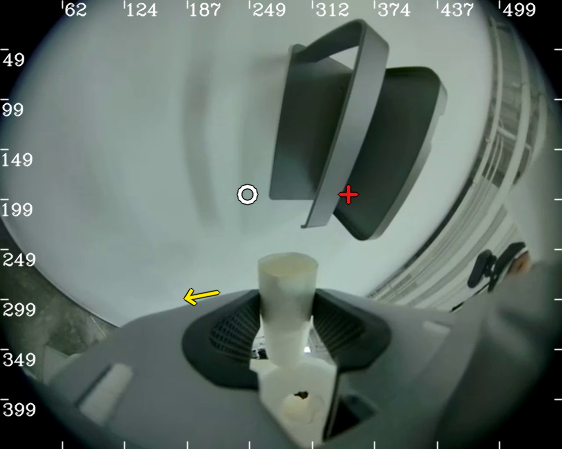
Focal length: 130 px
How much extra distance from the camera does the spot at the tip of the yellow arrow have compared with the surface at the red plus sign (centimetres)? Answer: 12.5
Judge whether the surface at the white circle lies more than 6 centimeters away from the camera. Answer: yes
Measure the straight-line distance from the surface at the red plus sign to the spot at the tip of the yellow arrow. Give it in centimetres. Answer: 39.2
